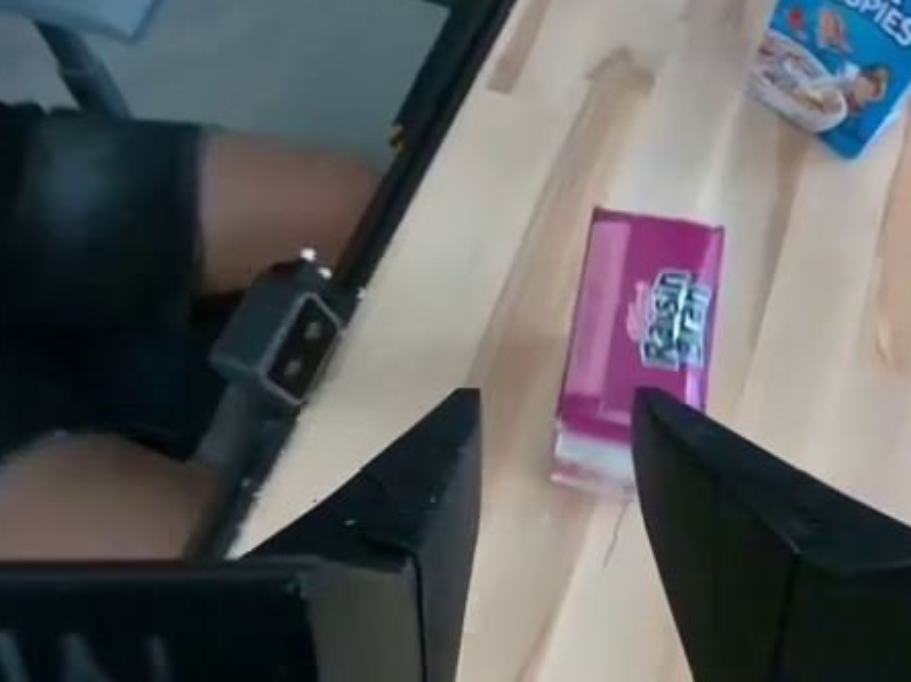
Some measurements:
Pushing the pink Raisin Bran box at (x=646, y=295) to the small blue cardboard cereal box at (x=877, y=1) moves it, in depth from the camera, farther
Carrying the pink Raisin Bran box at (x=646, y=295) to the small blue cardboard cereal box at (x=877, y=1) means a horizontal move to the right in the frame.
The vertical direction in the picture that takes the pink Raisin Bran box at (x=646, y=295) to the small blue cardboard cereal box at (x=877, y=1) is up.
